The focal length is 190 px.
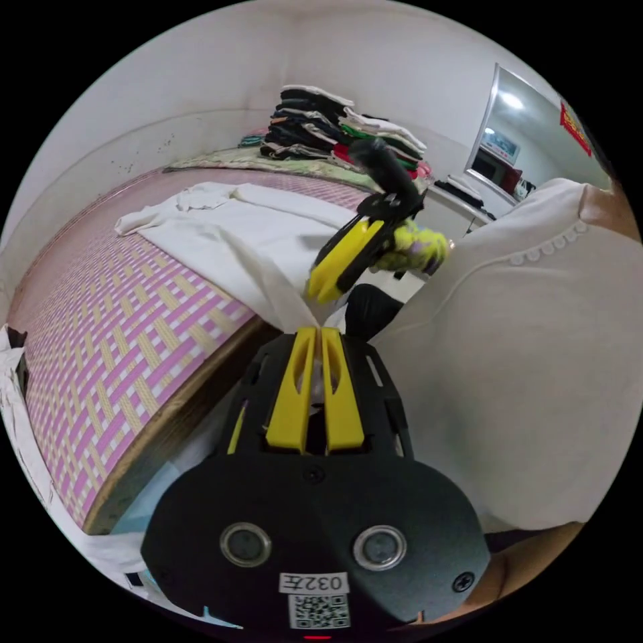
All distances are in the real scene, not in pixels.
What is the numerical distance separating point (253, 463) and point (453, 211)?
5.074 ft

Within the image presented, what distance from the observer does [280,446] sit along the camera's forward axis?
5.9 cm

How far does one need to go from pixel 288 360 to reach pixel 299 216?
0.346 m

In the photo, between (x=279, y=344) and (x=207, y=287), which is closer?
(x=279, y=344)

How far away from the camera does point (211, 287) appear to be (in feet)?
0.703

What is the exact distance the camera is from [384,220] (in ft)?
0.544

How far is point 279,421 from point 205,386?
13.9 cm

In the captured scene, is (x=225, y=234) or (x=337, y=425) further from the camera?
(x=225, y=234)

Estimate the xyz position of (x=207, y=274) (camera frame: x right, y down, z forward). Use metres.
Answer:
(-0.157, -0.072, 0.221)

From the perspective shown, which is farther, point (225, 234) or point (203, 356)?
point (225, 234)

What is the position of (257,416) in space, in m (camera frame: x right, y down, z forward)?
(-0.026, 0.035, 0.067)

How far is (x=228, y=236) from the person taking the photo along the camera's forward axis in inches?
10.21

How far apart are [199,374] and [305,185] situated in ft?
2.079

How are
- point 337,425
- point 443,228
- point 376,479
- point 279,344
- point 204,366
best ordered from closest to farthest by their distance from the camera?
1. point 376,479
2. point 337,425
3. point 279,344
4. point 204,366
5. point 443,228

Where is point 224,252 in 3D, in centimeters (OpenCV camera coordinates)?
(-14.9, -11.3, 24.6)

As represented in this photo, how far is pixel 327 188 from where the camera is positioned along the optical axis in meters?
0.506

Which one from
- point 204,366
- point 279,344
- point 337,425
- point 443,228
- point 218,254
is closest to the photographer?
point 337,425

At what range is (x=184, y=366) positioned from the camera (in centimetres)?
15.3

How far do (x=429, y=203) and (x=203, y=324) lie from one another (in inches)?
59.16

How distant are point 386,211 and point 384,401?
184mm

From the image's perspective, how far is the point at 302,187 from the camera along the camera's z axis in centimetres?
49.2

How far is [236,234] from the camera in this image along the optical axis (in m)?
0.269

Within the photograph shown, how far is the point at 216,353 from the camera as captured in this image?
0.556ft
